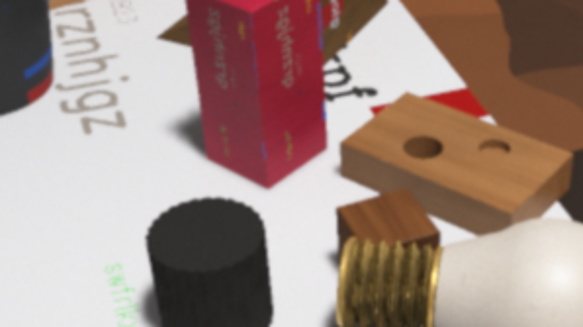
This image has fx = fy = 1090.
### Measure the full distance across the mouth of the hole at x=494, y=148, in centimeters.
1

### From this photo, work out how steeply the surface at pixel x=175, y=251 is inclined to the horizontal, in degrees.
0

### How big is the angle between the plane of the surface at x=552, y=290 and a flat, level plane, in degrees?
39

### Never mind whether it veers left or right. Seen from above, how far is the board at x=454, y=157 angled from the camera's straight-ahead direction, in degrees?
48

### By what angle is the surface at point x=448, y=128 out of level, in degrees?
0

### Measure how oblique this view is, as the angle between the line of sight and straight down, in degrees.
55

